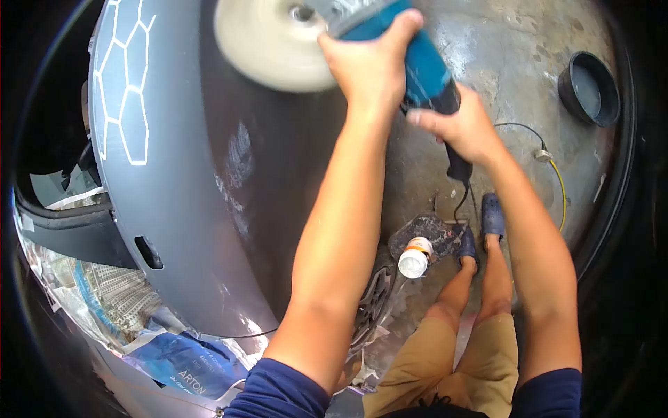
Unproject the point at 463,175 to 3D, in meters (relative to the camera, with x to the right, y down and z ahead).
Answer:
(0.220, -0.067, 0.340)

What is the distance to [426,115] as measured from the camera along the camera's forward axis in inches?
8.69

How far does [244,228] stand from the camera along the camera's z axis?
0.932 feet

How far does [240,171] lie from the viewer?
0.849ft

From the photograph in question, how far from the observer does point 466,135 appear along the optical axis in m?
0.216

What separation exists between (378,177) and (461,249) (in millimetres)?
837

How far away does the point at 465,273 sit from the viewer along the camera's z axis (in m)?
0.754

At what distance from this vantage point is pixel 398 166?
39.31 inches

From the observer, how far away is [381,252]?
0.956 m

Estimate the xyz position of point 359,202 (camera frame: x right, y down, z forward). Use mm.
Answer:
(18, -10, 217)

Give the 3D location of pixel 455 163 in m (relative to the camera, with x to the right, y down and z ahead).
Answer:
(0.200, -0.086, 0.333)

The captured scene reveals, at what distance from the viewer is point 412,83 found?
0.650 ft

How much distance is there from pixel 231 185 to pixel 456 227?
0.974 m

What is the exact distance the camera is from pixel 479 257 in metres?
0.896
